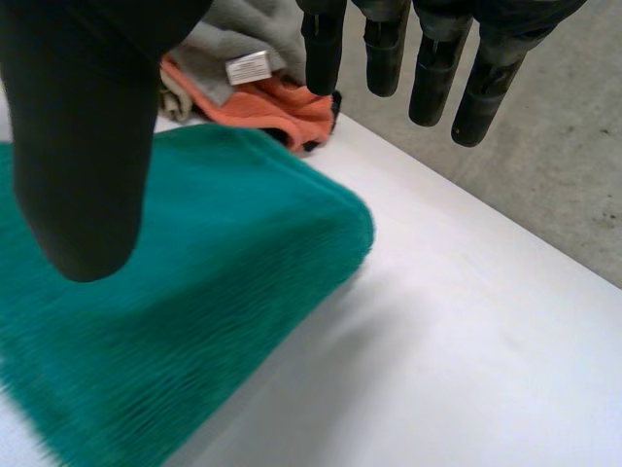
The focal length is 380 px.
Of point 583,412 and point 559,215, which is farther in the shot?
point 559,215

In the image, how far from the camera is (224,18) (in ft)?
1.339

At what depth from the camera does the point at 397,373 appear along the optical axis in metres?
0.230

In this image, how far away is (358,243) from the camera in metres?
0.254

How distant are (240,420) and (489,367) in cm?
18.5

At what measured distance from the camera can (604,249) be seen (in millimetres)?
538

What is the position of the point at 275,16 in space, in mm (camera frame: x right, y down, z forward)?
(-39, -258, 459)

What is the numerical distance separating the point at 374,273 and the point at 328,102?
29.9 centimetres

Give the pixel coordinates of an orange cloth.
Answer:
(272, 102)

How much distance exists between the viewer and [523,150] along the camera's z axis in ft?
1.912

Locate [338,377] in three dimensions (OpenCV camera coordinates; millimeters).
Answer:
(17, 81, 211)

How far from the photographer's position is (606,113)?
0.512 m

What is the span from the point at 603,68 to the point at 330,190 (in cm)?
48.8

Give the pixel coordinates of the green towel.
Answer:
(185,301)

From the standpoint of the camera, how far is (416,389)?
22.4 centimetres

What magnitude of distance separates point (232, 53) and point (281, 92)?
80 millimetres

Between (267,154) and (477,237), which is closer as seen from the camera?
(267,154)

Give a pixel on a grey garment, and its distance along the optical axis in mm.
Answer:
(244,29), 419 mm

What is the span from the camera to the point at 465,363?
0.853 feet

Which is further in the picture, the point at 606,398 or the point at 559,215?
the point at 559,215
